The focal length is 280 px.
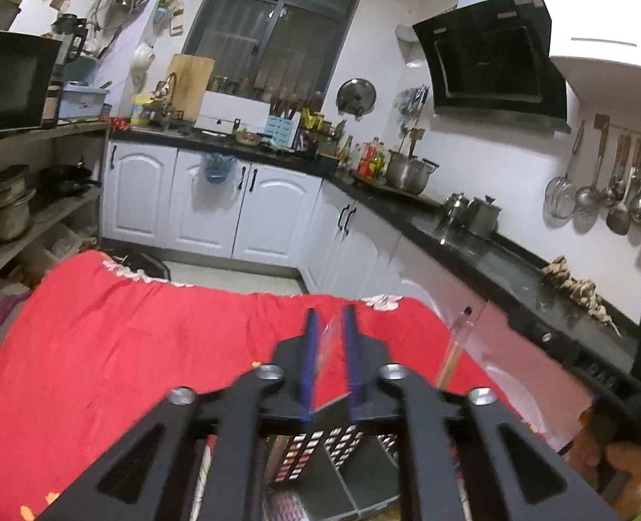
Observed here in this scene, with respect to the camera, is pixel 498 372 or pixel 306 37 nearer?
pixel 498 372

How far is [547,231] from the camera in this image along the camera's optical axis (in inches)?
33.13

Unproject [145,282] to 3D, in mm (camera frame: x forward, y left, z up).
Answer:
(441, 313, -42)

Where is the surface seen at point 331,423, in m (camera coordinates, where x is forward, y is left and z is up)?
(0.187, -0.007, -0.122)

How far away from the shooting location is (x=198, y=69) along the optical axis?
149.9 cm

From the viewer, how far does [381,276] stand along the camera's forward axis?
3.113 ft

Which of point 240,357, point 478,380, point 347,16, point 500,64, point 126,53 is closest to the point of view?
point 240,357

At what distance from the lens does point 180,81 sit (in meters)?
1.474

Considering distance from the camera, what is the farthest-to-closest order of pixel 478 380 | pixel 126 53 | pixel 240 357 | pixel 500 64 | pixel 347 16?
pixel 347 16
pixel 126 53
pixel 500 64
pixel 478 380
pixel 240 357

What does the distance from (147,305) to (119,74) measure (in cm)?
170.5

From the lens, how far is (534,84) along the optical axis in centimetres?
72.6

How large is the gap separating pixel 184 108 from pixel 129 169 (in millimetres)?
654

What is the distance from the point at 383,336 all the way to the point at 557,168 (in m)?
0.998

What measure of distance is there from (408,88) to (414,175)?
1065 mm

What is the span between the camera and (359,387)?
0.238 ft

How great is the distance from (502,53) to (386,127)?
4.200 feet

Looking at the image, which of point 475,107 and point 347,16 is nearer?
point 475,107

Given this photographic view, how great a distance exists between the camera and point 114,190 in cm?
124.1

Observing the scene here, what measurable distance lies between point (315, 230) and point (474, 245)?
3.080 feet

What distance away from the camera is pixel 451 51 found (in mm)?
1047

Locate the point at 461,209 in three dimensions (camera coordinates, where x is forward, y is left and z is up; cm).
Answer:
(110.9, -60.8, 21.5)

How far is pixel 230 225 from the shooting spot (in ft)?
5.085

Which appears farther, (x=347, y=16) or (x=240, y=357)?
(x=347, y=16)
